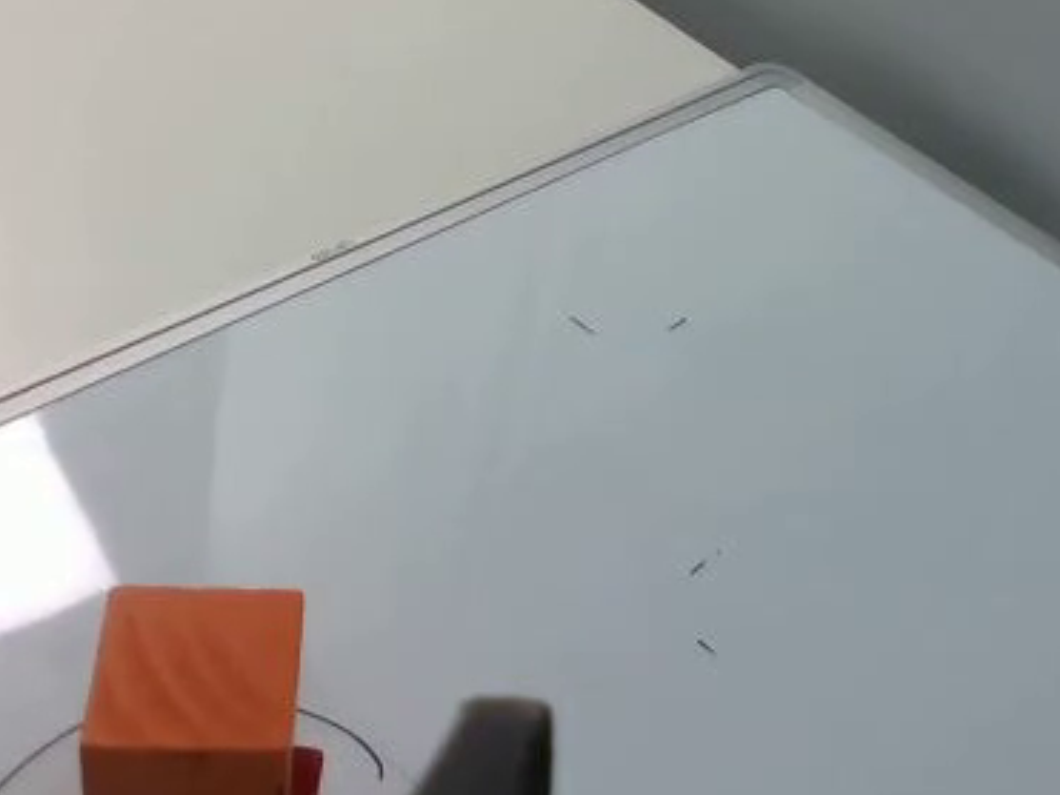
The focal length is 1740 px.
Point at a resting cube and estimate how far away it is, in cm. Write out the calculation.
Location: (190, 707)
Edge pixels: (87, 721), (293, 728)
Size in the image = sqrt((293 - 87)^2 + (728 - 721)^2) = 206 px
True size ≈ 4.8 cm
Distance = focal length * true size / size in the image = 1740 * 4.8 / 206 = 40.5 cm
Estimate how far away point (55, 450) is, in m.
0.616
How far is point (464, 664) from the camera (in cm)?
57.8
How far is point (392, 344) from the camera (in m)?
0.691
